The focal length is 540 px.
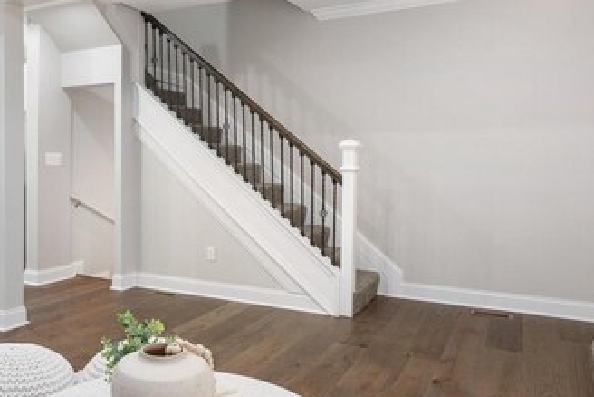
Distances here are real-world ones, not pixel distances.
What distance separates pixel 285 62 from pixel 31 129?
2701 mm

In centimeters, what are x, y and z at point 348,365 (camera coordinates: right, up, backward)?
(29, -101, -347)

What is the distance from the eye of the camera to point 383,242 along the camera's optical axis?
211 inches

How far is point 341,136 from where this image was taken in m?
5.47

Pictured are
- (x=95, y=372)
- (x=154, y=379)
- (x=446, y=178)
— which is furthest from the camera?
(x=446, y=178)

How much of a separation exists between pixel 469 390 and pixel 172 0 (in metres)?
3.80

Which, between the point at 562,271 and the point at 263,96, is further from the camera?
the point at 263,96

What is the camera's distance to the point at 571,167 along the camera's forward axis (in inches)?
190

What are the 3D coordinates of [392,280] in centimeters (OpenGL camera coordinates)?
(84, -75, -533)

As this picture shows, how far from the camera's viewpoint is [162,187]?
5085 millimetres

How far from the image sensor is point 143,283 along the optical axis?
5189 millimetres

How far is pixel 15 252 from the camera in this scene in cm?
375

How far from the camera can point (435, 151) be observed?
5.17m

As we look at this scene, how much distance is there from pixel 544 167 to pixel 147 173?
3471 mm

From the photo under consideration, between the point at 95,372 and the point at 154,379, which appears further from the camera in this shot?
the point at 95,372

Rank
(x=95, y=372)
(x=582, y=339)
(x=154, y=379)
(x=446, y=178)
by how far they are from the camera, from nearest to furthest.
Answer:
(x=154, y=379), (x=95, y=372), (x=582, y=339), (x=446, y=178)

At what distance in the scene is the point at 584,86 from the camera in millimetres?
4752

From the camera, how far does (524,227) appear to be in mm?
4954

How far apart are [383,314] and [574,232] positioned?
166 cm

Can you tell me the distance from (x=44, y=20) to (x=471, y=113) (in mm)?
4061

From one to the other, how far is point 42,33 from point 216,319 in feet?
10.8

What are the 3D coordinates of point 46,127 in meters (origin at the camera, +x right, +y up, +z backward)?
(-2.53, 0.71, -5.03)

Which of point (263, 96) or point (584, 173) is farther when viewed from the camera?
point (263, 96)
